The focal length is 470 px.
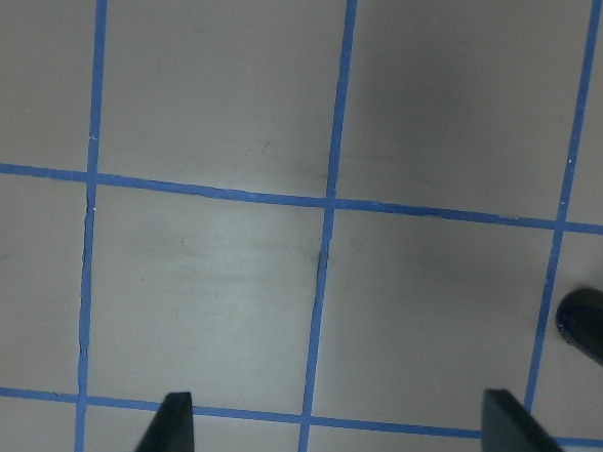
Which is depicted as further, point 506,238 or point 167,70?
point 506,238

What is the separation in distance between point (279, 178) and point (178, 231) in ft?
0.38

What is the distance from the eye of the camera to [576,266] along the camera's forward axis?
50.3 cm

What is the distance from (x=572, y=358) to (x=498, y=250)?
0.489 ft

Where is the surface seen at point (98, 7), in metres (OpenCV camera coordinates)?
(-0.195, -0.210, 0.455)

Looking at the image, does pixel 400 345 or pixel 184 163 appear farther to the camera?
pixel 400 345

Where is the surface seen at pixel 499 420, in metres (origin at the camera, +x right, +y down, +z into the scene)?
(0.055, 0.054, 0.132)

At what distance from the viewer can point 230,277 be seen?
492 millimetres

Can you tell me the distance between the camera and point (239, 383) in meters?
0.51

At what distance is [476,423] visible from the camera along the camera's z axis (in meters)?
0.52

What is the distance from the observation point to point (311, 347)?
50.5cm

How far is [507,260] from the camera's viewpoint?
1.637 feet

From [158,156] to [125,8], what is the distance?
14.3 centimetres

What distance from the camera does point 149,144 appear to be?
1.551ft

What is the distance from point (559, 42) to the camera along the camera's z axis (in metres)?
0.47

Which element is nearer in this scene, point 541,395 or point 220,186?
point 220,186

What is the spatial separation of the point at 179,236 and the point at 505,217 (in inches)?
13.23

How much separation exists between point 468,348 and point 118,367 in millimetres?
374

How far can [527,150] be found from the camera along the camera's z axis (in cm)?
48.4

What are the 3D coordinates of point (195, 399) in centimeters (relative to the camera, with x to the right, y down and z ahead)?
(-11.4, 18.7, 50.8)

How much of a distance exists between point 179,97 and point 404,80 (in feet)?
0.73
